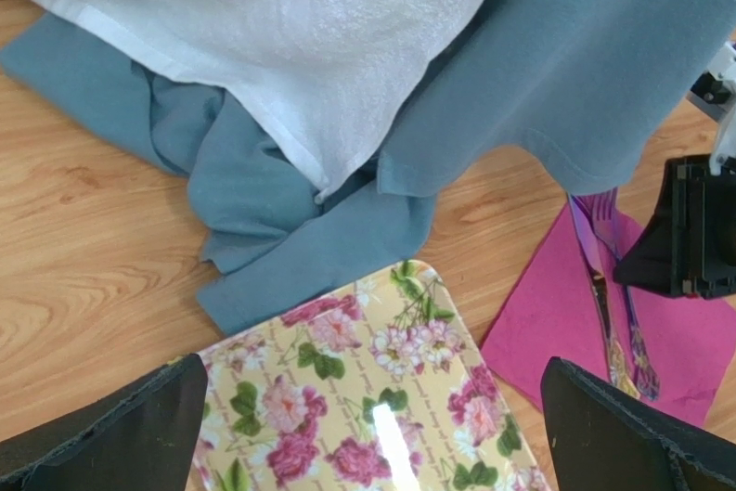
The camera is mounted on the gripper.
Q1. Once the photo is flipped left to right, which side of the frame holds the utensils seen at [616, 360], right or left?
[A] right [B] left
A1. B

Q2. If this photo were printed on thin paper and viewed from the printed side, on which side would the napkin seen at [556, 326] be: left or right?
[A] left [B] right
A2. B

